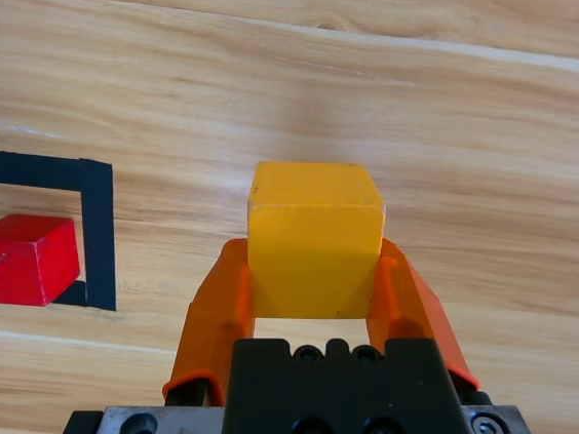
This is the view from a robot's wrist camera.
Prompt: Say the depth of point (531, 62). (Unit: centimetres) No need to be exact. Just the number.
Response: 22

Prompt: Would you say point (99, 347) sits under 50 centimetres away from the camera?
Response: Yep

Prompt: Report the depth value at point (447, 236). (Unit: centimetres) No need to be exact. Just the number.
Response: 25

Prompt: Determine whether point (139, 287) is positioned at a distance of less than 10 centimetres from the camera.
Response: Nope

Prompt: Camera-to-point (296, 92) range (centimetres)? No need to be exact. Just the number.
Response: 23

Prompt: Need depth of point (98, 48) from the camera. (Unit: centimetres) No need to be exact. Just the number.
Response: 22

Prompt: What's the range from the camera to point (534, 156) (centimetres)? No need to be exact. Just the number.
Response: 24

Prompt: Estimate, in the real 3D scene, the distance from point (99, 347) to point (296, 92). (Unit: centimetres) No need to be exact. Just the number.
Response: 22

